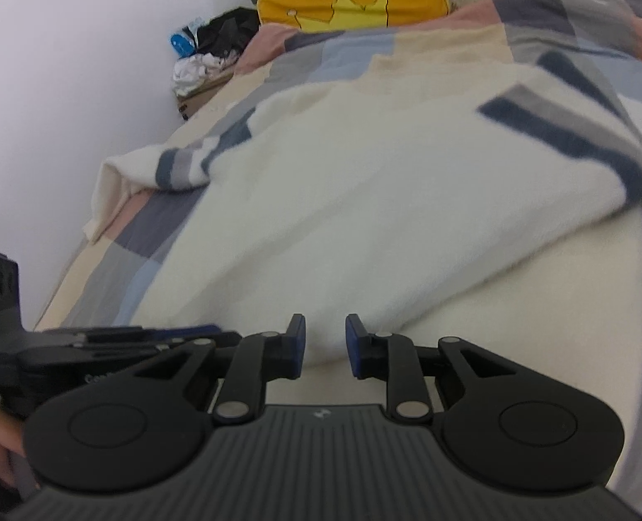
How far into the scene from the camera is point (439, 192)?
0.191 metres

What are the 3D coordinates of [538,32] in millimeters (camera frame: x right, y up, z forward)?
(425, 440, 360)

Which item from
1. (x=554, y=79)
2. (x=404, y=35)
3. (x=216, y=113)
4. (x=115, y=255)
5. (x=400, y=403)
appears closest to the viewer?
(x=400, y=403)

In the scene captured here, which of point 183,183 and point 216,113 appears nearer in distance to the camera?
point 183,183

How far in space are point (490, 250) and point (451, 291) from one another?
31 millimetres

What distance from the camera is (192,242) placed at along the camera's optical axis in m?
0.306

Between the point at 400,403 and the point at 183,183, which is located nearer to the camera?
the point at 400,403

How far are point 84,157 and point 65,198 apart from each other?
6.73 inches

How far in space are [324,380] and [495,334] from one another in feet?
0.342

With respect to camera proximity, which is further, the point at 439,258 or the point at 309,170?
the point at 309,170

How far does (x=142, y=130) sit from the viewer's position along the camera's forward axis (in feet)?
3.356

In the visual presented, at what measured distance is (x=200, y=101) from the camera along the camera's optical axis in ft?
3.427

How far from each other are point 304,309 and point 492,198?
0.449 ft

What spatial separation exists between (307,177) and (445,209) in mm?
149

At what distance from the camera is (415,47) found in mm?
484

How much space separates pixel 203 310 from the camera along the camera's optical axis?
23.4 cm

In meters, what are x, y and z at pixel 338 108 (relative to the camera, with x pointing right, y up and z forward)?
(0.023, 0.207, 0.386)

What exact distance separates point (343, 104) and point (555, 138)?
295 millimetres

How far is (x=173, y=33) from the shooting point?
981mm

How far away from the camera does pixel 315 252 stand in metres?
0.221

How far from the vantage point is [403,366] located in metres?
0.077

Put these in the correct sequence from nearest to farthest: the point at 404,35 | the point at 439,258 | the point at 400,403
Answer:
the point at 400,403, the point at 439,258, the point at 404,35

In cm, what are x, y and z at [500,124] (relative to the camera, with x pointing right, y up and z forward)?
(14.5, 10.9, 20.2)
